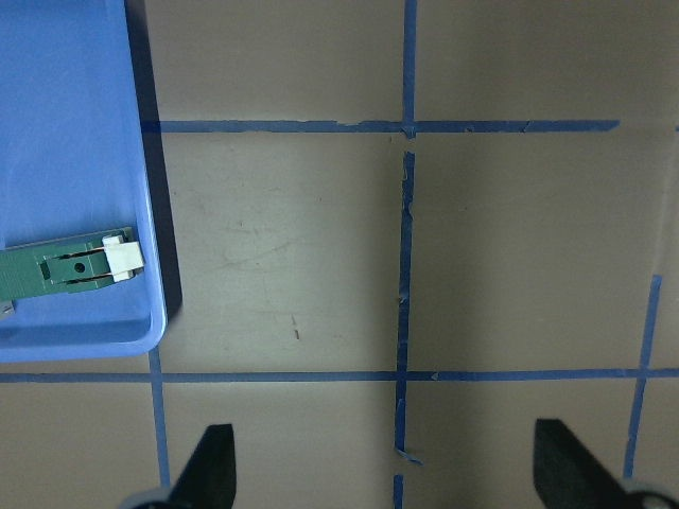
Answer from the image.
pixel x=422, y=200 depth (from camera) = 45 cm
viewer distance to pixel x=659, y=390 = 49 cm
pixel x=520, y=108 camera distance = 43 cm
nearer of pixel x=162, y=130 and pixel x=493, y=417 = Pixel x=162, y=130
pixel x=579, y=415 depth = 50 cm
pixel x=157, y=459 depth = 50 cm
